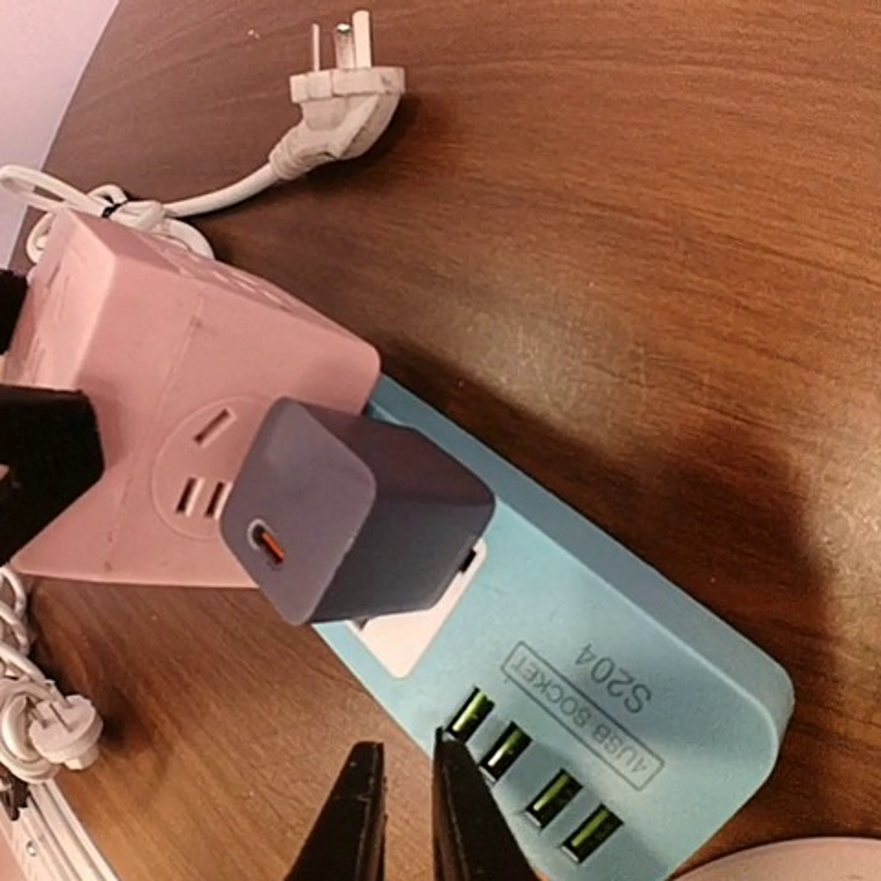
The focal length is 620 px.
**Question:** To bring the teal power strip horizontally closer to the grey charger, is moving it rightward in the image the wrong way?
**Answer:** yes

**Question:** If I tell a helper to swap the grey charger with the pink adapter, in which direction would they carry the pink adapter across the image, left or right?
**Answer:** right

**Question:** Suppose the teal power strip stays put and the pink adapter is blown toward it. Would the pink adapter drift to the right in the photo?
**Answer:** yes

**Question:** Zoomed in at the bottom of this image and scrolling up, which of the grey charger or the pink adapter comes into view first?
**Answer:** the grey charger

